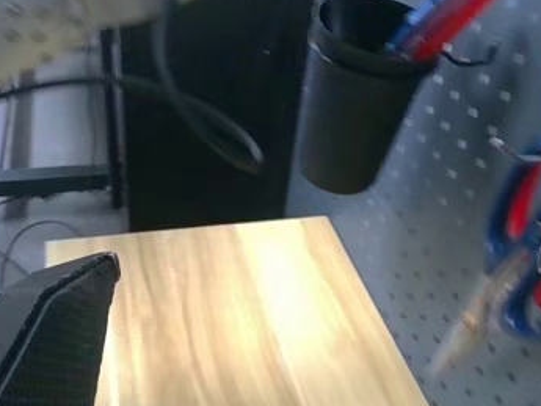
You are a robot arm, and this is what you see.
How far is the spot at pixel (457, 127) from where the picture was taken in inches? No need to be exact. Leave out the unit.
16

Depth to the spot at pixel (518, 237), please. Report lengths in inches. No need to be exact. Leave out the unit.
11

Of the spot at pixel (237, 315) and the spot at pixel (8, 93), which lies nearer to the camera?
spot at pixel (8, 93)

farther from camera: the spot at pixel (442, 30) or the spot at pixel (231, 293)?
spot at pixel (231, 293)

What's the distance from my viewpoint to the spot at pixel (369, 373) in inches? No need to be exact. Leave out the unit.
19

Please determine how far apart the spot at pixel (8, 93) and the spot at pixel (231, 293) are. Report lengths in inches. No need to be exact. Leave out the unit.
12

